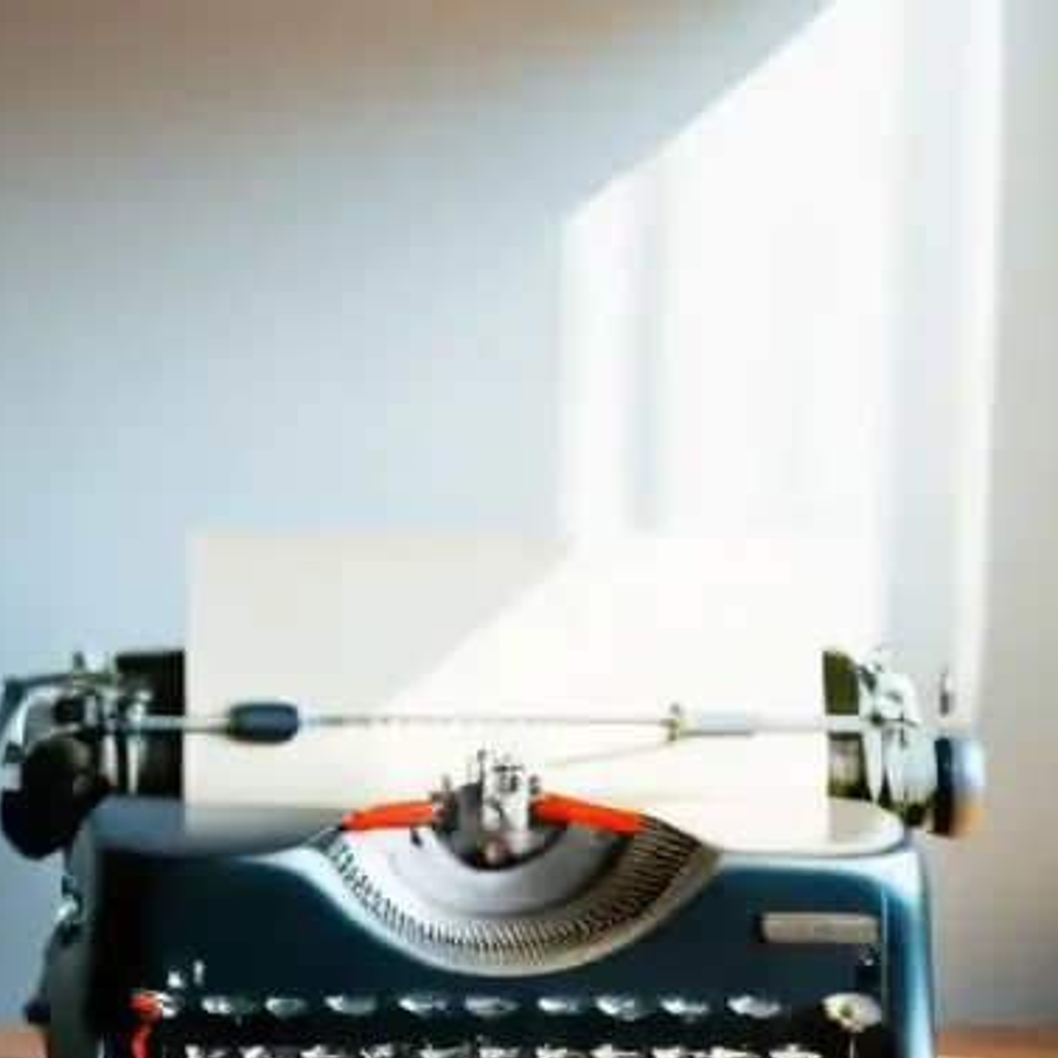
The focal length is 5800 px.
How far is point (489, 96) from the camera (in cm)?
198.1
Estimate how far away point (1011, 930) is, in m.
2.064
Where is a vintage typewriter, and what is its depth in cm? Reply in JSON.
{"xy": [478, 1025], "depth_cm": 174.8}
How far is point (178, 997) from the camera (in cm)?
174.1
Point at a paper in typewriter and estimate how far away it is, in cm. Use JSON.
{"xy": [512, 666], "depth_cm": 180.9}
